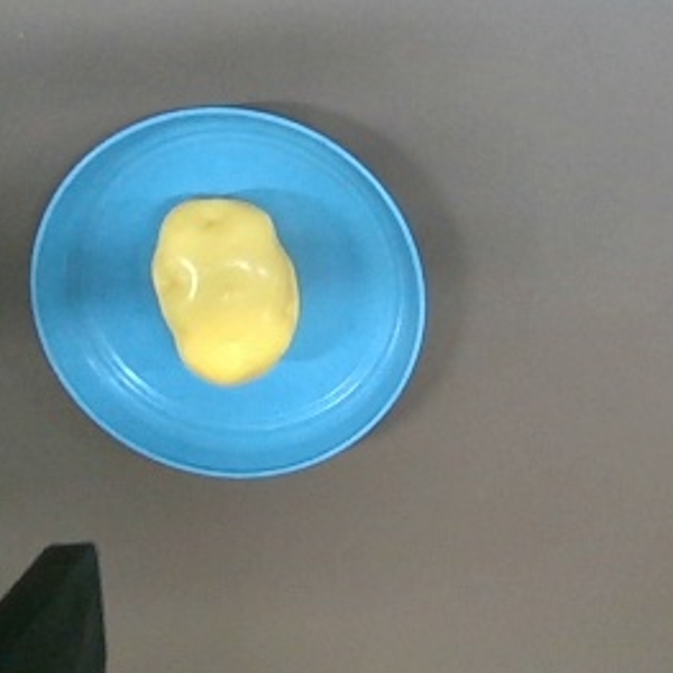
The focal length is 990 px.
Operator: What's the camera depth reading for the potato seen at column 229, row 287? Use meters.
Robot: 0.464
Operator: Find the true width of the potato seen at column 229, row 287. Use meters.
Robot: 0.065
